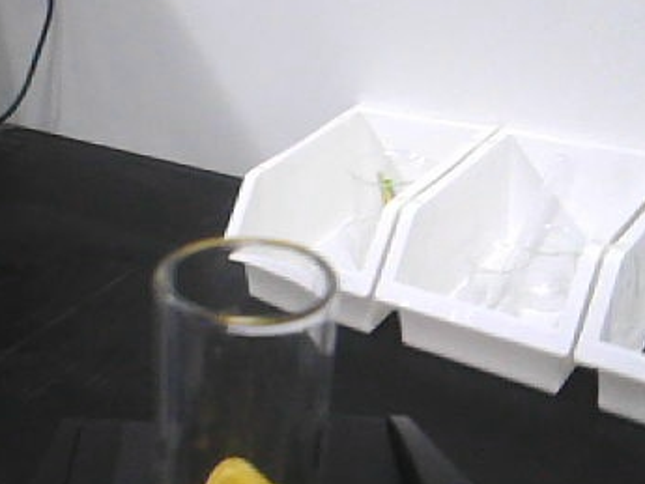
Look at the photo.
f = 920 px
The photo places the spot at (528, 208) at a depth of 88.2 centimetres.
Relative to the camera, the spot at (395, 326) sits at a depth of 80.6 centimetres.
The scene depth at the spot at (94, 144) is 122.4 centimetres.
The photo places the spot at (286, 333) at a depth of 9.5 centimetres.
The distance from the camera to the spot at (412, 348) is 77.6 centimetres.
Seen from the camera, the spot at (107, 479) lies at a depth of 9.8 centimetres.
